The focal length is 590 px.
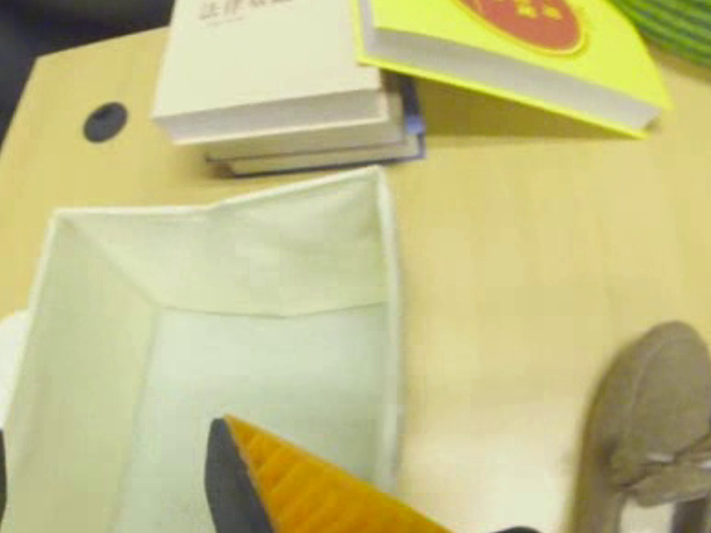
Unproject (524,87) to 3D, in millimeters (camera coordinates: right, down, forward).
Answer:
(132, -133, 396)

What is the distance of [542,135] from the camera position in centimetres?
46.7

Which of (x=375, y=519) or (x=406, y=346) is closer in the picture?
(x=375, y=519)

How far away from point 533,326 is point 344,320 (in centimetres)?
13.8

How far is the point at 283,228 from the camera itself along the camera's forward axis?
31.6cm

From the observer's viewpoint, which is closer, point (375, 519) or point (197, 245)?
point (375, 519)

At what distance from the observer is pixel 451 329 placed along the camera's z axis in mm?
407

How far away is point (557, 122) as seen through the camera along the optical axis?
470 mm

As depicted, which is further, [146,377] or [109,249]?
[146,377]

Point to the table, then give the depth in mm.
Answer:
(552,258), 421 mm

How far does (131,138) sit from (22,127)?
0.169m

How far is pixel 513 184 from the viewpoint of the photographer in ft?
1.480

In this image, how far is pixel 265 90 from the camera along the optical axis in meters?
0.378

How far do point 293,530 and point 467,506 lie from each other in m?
0.286

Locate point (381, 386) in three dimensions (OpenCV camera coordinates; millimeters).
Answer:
(23, 91, 396)

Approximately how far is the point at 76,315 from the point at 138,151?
0.296 metres

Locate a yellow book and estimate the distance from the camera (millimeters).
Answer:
(496, 19), 382 millimeters

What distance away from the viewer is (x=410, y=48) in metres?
0.357

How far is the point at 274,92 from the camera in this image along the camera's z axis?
375mm

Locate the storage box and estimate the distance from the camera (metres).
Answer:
[212, 350], 0.427 metres
